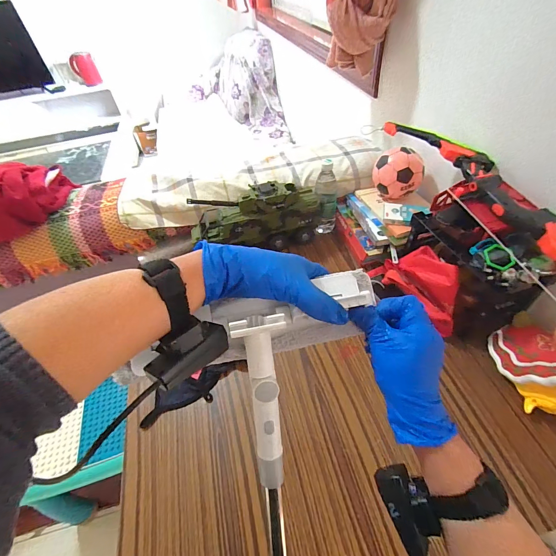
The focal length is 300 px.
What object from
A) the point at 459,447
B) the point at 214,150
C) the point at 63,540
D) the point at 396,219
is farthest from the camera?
the point at 214,150

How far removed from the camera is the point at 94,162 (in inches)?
87.28

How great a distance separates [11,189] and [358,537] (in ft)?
3.375

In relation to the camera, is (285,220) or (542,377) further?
(285,220)

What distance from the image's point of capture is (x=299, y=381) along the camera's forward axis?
65.1cm

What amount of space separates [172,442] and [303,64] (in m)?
2.343

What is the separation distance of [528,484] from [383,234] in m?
0.573

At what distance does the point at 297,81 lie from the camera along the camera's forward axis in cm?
212.8

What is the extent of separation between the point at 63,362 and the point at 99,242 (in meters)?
0.795

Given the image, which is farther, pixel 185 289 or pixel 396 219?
pixel 396 219

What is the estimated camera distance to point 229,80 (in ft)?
7.705

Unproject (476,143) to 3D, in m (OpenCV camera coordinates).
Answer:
(0.492, -0.334, 0.755)

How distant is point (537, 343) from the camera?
22.50 inches

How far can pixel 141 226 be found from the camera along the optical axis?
34.25 inches

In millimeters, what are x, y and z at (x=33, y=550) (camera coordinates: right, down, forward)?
(-827, 921, 1030)

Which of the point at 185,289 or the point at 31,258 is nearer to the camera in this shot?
the point at 185,289

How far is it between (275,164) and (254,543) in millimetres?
892

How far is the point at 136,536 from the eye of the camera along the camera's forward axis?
1.651ft

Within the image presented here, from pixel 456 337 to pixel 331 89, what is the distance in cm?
195.7

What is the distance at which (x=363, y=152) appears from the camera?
0.926 m

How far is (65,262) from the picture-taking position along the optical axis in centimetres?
86.8

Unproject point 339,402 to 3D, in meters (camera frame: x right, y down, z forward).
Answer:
(0.124, 0.252, 0.615)

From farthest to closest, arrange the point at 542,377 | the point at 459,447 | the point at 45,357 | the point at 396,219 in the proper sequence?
the point at 396,219, the point at 542,377, the point at 459,447, the point at 45,357
